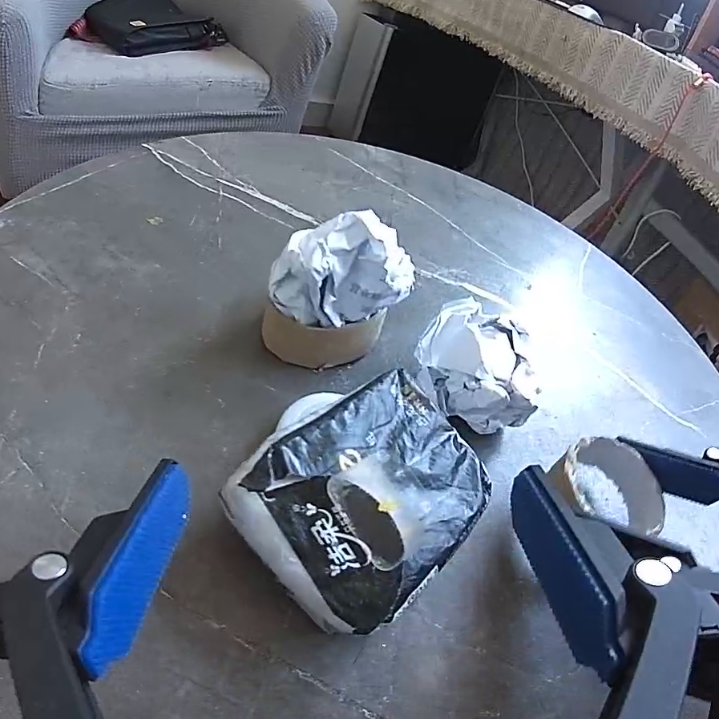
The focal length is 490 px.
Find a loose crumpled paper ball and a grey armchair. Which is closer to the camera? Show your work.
Loose crumpled paper ball: pixel (476, 365), depth ≈ 17.2 cm
Grey armchair: pixel (156, 83), depth ≈ 80.0 cm
Compare the depths: 17.2 < 80.0
Answer: loose crumpled paper ball
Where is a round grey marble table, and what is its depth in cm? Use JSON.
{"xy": [47, 369], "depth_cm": 15.7}
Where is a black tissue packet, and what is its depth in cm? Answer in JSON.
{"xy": [368, 513], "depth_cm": 12.1}
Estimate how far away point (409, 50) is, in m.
1.297
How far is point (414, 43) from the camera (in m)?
1.289
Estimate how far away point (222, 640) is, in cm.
11.5
